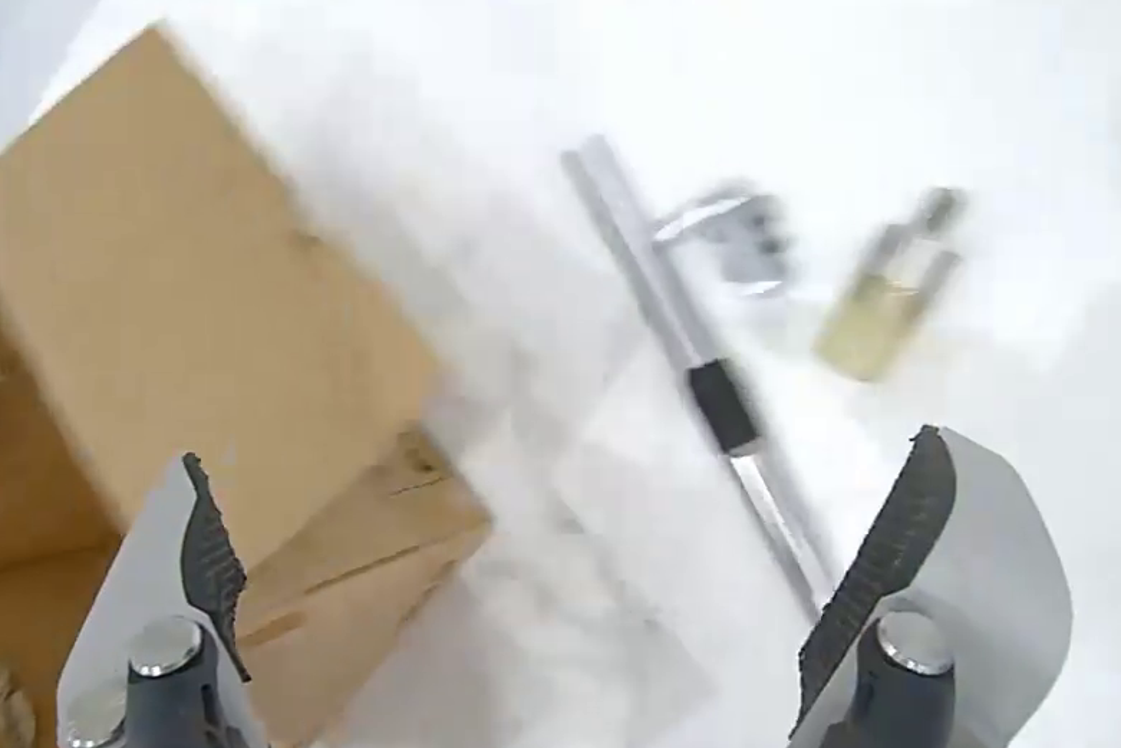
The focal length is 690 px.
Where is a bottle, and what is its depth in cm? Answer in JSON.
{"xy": [907, 260], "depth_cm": 20.8}
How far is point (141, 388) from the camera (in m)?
0.25
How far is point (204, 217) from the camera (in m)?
0.26
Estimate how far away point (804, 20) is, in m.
0.23
